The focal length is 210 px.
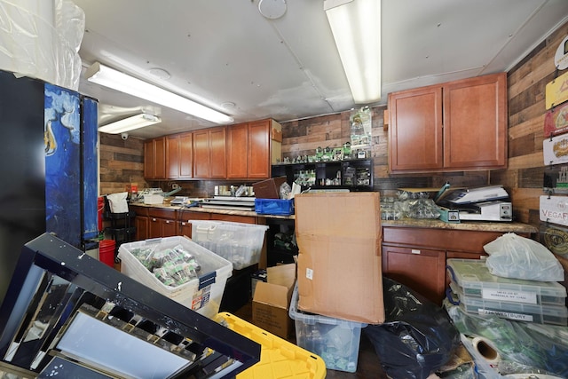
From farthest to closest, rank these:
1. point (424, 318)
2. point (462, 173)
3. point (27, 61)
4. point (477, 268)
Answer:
point (462, 173), point (477, 268), point (424, 318), point (27, 61)

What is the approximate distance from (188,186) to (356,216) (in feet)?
13.0

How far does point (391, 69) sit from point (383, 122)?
0.83m

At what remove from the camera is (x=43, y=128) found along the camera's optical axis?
0.75m

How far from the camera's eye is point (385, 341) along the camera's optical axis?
4.09 feet

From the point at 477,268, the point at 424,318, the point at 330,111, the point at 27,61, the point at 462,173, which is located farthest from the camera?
the point at 330,111

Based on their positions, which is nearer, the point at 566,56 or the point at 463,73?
the point at 566,56

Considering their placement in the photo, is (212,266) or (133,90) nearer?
(212,266)

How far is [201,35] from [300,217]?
148 centimetres

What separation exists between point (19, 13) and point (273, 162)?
257 centimetres

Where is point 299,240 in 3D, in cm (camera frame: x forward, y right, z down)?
(146, 11, 36)

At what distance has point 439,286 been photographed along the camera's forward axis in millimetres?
1767

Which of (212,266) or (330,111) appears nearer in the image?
(212,266)

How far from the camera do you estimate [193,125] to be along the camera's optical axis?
362 cm

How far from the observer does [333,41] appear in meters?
1.53

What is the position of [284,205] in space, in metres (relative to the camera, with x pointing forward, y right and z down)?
(2.53, 0.01, 0.20)

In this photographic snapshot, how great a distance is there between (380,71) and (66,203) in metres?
2.25

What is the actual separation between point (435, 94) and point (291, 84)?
4.78 feet

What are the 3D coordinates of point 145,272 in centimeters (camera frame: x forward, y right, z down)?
(107, -72, 43)

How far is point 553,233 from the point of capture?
4.53 ft

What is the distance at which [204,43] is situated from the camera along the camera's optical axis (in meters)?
1.55

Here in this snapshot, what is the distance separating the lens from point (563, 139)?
1.28 metres

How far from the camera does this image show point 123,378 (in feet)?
1.54
